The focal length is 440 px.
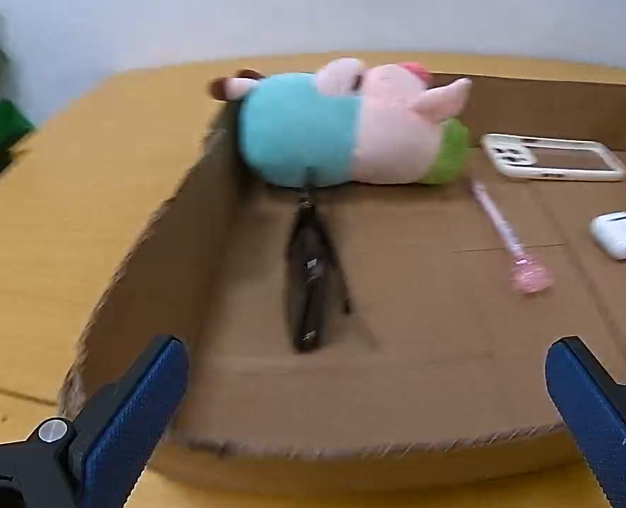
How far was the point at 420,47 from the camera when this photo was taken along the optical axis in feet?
2.61

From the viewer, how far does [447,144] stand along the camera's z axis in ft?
1.04

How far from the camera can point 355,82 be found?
0.31 m

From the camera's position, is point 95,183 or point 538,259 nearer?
point 538,259

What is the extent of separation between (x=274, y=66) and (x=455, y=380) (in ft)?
2.26

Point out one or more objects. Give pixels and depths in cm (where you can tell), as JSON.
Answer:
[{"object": "white earbud case", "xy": [621, 235], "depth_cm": 25.7}, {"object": "white phone case", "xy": [554, 158], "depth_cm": 38.0}, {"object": "shallow cardboard box", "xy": [374, 445]}, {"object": "pink pen", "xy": [504, 237], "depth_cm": 28.9}, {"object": "pink-and-teal plush pig", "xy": [346, 135], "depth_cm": 30.9}]

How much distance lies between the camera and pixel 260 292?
0.27m

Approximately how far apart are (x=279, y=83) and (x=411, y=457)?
27.6 cm

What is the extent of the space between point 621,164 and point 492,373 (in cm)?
32.6

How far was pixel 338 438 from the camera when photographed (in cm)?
19.2

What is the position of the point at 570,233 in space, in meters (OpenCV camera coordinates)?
(0.198, -0.012, 0.293)

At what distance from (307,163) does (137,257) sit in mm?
167

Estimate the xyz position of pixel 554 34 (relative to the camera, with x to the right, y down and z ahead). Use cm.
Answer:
(51.2, -46.8, 74.0)

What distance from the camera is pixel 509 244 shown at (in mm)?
282

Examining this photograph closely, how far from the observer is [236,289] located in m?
0.28

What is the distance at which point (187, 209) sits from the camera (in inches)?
9.71

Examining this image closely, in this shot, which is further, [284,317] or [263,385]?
[284,317]

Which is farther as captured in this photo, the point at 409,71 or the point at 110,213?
the point at 110,213
